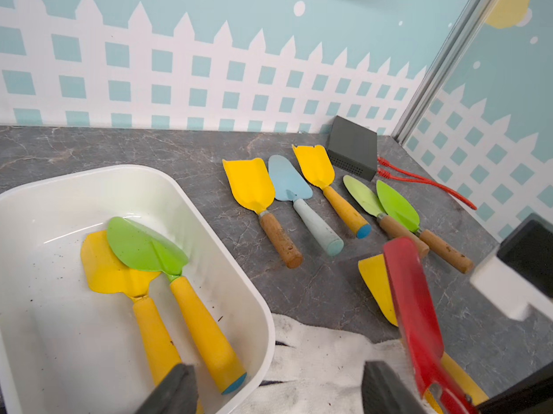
1. From the camera, which is not to the right of the other, the red shovel near <410, 292> or the white glove?
the white glove
2. Put a dot at the midpoint of the yellow shovel near <109, 277> and the white glove: is the white glove to the dot's left or right?
right
3. A curtain is lowered over the photo from its top edge. Which of the white glove or the yellow shovel near <109, 277> gets covered first?
the yellow shovel
4. If x increases rightward in the image, is the image x of the red shovel near <410, 292> minus the image x of the yellow shovel near <109, 277> negative or positive?
positive
5. Pulling the white storage box near <62, 332> to centre it in the picture: is the leading edge its left or right side?
right
